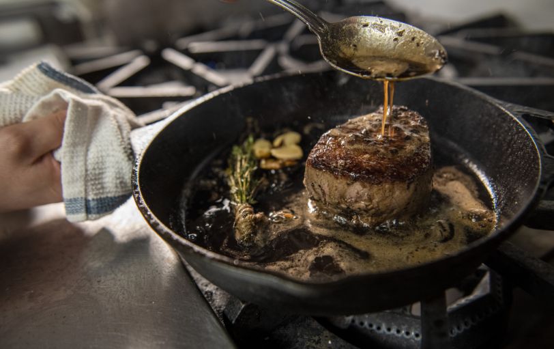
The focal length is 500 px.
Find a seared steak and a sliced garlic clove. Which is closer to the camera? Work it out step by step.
Seared steak: at (372, 168), depth ≈ 34.7 cm
Sliced garlic clove: at (288, 152), depth ≈ 44.0 cm
Compare the depths: 34.7 < 44.0
Closer: seared steak
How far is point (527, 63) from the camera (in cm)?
55.7
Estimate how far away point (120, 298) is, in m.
0.332
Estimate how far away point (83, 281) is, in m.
0.349
